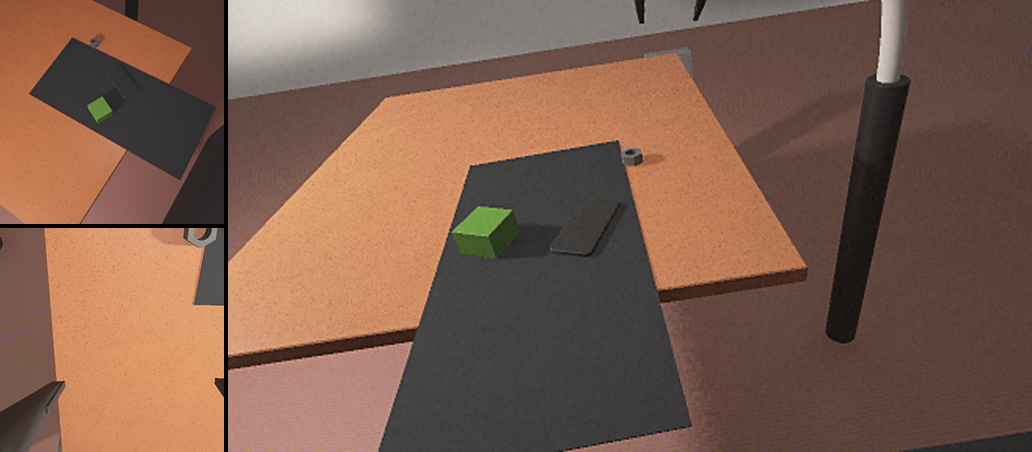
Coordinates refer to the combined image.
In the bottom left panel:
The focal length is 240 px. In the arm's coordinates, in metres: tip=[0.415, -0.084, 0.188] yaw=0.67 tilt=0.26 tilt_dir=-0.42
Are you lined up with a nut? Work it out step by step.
Nut: pixel (208, 233)
Going straight down, the gripper lands at: (118, 281)
Gap right in the image ≈ 0.124 m
Gap up in the image ≈ 0.063 m
Image right, in the arm's axes = (cos(yaw), sin(yaw)) = (cos(0.67), sin(0.67)) = (0.784, 0.621)
Image up, in the arm's axes = (-sin(yaw), cos(yaw)) = (-0.621, 0.784)
Move = gap right * image right + gap up * image up = 0.124 * (0.784, 0.621) + 0.063 * (-0.621, 0.784) = (0.058, 0.126) m
Goal = tip + move = (0.415, -0.084) + (0.058, 0.126) = (0.473, 0.042) m
Distance to move = sqrt(0.058^2 + 0.126^2) = 0.139 m
Lined up (within 0.02 m)? 0.139 >= 0.02, so no
